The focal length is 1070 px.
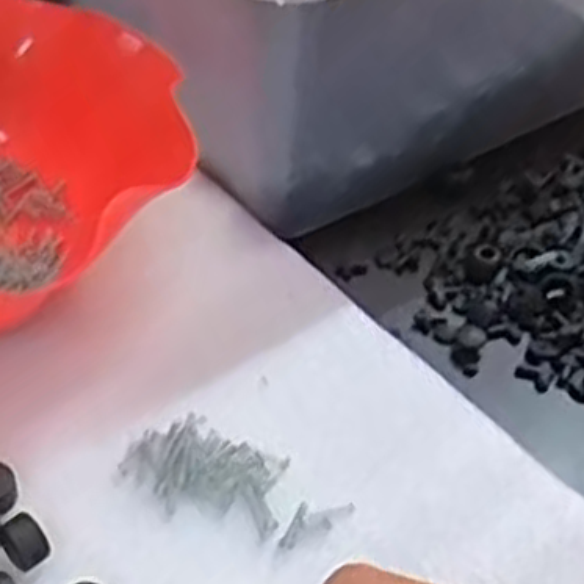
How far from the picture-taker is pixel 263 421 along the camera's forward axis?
0.40 metres

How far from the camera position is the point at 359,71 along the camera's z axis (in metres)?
0.52

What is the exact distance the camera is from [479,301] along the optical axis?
0.47 metres

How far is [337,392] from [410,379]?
0.03 metres

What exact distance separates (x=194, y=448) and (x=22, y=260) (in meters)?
0.12

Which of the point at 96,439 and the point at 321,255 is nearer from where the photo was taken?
the point at 96,439

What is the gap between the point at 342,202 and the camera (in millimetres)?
485

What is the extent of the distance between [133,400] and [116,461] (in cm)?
3.0

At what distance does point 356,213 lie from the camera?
19.29 inches

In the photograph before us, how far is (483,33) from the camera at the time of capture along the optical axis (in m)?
0.54

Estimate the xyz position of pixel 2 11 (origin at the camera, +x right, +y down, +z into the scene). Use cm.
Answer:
(-14.2, -13.8, 51.6)

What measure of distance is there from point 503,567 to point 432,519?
28 millimetres

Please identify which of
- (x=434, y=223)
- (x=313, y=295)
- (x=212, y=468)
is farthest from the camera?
(x=434, y=223)

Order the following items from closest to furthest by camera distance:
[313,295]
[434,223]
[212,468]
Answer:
[212,468] → [313,295] → [434,223]

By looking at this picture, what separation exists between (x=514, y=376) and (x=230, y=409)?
12.0cm

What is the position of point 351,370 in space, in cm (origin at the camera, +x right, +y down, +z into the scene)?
(2.3, 3.0, 42.1)

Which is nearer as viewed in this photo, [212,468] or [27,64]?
[212,468]

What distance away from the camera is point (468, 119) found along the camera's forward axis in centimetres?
51.3

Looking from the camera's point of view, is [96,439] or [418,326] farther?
[418,326]

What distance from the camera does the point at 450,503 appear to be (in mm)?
375

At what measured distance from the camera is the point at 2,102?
0.52 metres

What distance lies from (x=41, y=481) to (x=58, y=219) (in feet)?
0.47

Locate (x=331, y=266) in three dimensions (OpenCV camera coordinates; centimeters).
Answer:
(1.7, -1.1, 48.1)
